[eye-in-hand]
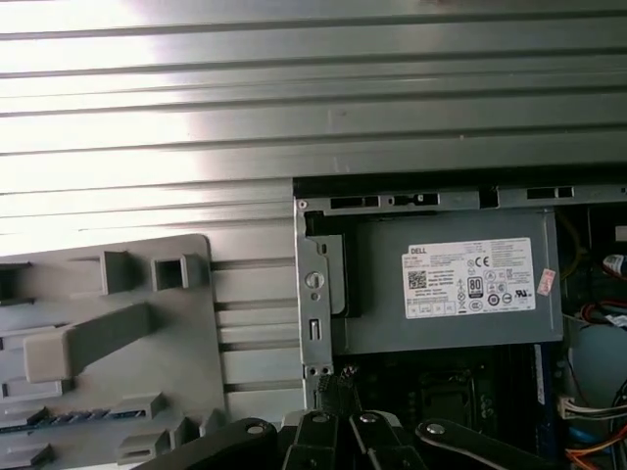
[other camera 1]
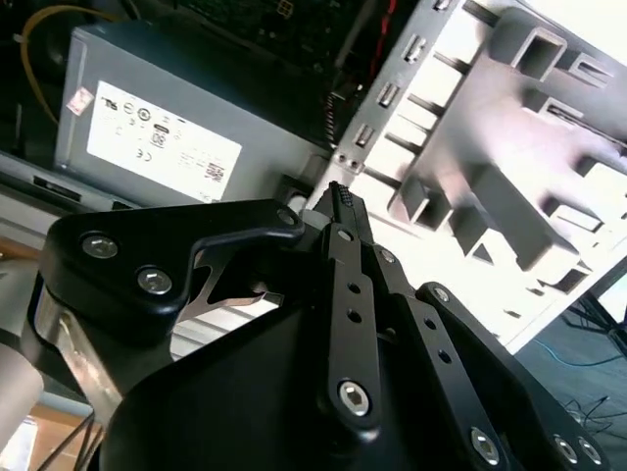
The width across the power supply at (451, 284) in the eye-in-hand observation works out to 7.9 cm.
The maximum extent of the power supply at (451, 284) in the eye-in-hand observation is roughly 11.8 cm.
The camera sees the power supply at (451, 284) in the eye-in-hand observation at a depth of 22.5 cm.
